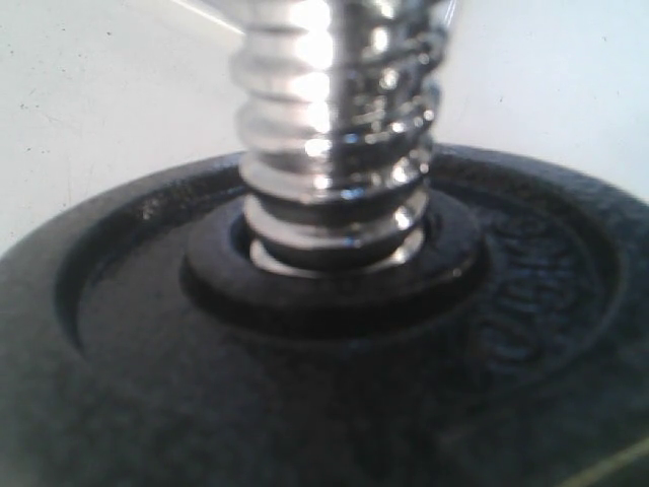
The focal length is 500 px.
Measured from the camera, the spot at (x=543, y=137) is 311 mm away.
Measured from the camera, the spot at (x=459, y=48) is 315 mm away.
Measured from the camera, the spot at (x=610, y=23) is 350 mm away.
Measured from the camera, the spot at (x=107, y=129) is 251 mm away.
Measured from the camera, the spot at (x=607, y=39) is 346 mm away.
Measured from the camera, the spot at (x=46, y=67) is 252 mm away.
